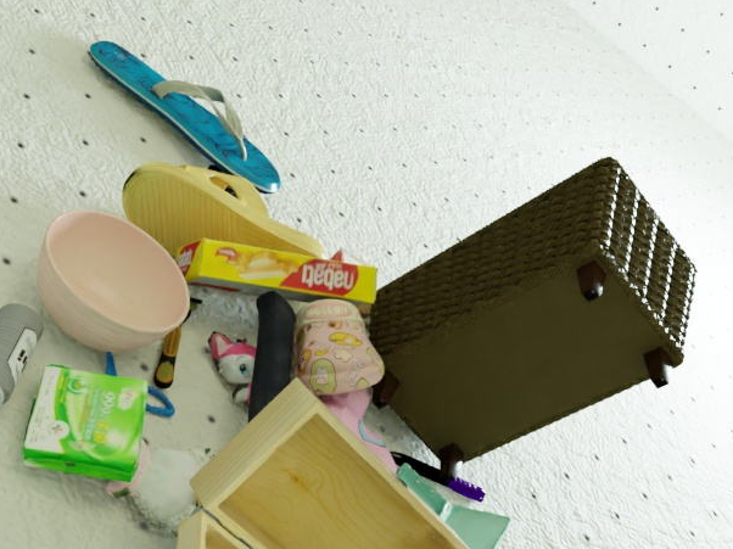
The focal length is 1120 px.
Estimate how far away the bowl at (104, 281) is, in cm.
106.3
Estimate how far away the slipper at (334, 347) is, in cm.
117.7
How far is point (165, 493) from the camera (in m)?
0.955
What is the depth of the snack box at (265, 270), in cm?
119.1
